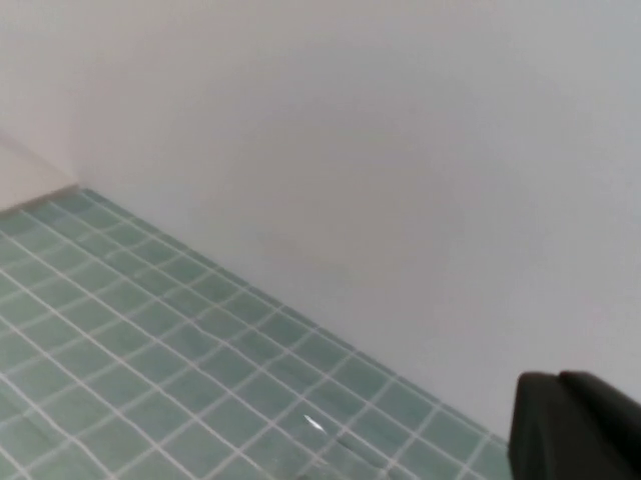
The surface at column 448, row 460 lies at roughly 50 cm from the camera.
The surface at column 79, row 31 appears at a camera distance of 66 cm.
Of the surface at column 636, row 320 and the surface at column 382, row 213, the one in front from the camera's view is the surface at column 636, row 320.
